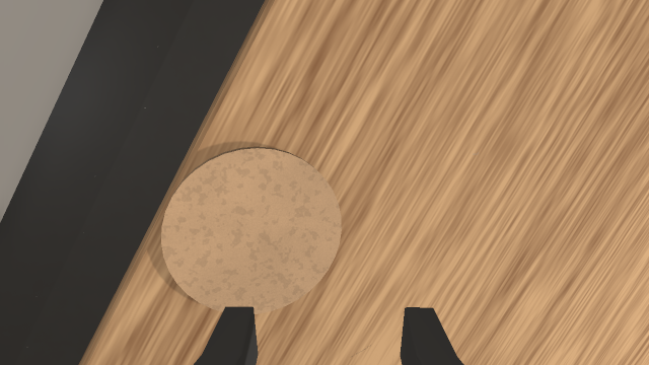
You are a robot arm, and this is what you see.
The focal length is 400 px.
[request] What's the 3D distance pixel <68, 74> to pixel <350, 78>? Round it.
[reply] 85 cm.
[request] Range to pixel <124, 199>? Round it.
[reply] 93 cm.
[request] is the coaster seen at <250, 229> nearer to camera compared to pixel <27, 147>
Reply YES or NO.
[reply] YES.
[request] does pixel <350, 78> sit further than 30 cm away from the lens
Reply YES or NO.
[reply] NO.
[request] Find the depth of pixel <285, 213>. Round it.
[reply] 20 cm.
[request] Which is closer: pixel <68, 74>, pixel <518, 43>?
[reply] Pixel <518, 43>.
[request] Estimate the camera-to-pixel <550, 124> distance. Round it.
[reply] 23 cm.
